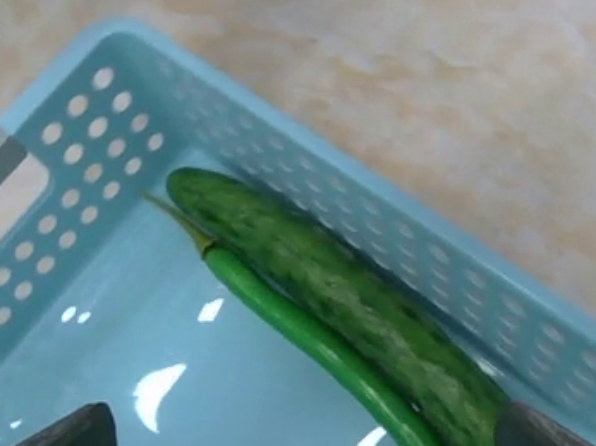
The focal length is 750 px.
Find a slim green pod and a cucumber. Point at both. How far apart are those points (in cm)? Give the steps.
Slim green pod: pixel (316, 340), depth ~ 29.7 cm
Cucumber: pixel (272, 235), depth ~ 29.9 cm
Difference across the image ~ 4.6 cm
Depth difference = 29.9 - 29.7 = 0.2 cm
Straight-line distance = sqrt(difference across the image**2 + depth difference**2) = sqrt(4.6**2 + 0.2**2) = 4.6 cm
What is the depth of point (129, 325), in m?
0.335
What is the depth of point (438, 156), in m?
0.333
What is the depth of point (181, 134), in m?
0.341
